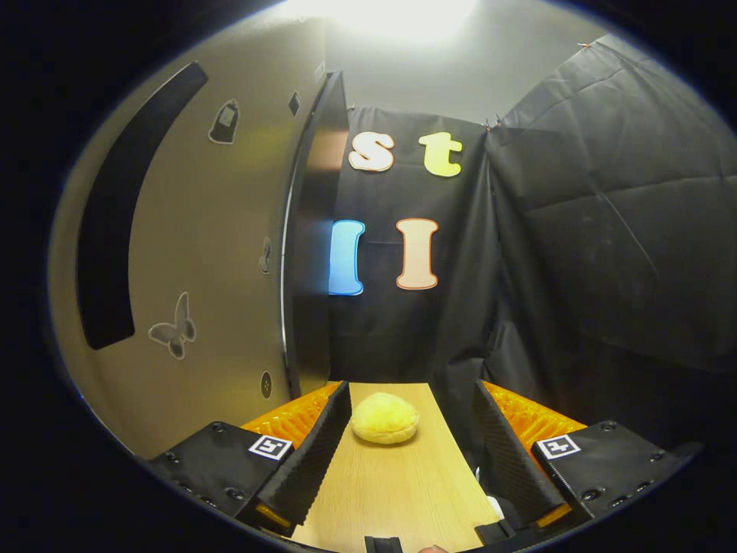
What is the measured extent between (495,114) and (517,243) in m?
0.899

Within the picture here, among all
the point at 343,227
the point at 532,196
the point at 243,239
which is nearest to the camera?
the point at 243,239

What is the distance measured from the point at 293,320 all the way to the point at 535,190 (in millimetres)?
813

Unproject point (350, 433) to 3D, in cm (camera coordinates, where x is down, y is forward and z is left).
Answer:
(45.4, 51.2, 6.7)

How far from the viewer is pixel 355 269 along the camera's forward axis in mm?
936

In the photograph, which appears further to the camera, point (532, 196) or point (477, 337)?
point (477, 337)

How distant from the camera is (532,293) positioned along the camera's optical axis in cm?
69.2

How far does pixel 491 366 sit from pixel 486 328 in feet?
0.636

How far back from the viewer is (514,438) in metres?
0.064

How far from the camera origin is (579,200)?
0.423m

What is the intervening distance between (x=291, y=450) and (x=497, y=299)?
103.1 centimetres

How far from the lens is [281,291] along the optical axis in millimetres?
370

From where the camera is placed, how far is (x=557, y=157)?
0.475 metres

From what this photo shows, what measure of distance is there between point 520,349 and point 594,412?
45.6cm

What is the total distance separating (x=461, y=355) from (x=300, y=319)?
0.827 meters

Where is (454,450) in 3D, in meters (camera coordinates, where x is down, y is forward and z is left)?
(0.486, 0.429, -0.185)

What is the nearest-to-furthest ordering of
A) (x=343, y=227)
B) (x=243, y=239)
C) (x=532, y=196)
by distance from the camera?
(x=243, y=239), (x=532, y=196), (x=343, y=227)

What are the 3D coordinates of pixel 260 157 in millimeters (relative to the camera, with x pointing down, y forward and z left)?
(-159, 244, 137)

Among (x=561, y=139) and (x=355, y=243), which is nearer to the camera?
(x=561, y=139)

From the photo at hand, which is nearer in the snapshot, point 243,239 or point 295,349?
point 243,239

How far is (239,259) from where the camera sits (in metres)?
0.251

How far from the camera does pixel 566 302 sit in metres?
0.510

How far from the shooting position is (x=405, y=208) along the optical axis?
97.1 centimetres
